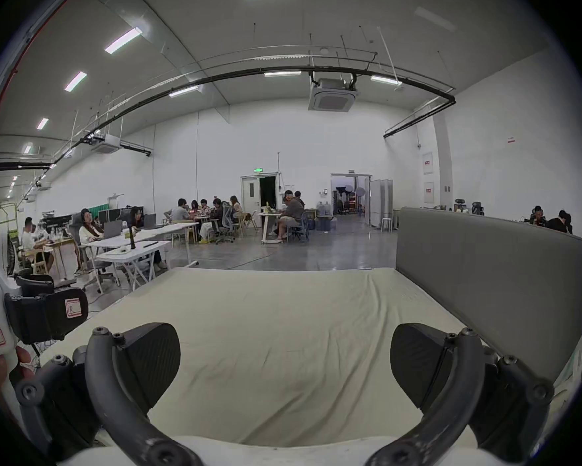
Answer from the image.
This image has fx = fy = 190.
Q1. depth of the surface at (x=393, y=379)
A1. 1.4 feet

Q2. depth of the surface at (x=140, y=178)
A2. 22.8 feet

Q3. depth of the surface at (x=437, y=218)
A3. 2.8 feet

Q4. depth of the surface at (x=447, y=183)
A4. 17.8 feet

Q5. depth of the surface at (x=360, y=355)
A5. 1.9 feet

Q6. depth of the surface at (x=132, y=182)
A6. 22.9 feet

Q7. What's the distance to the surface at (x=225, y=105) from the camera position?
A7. 19.7 feet

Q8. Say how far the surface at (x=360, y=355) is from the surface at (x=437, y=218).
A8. 2.7 feet

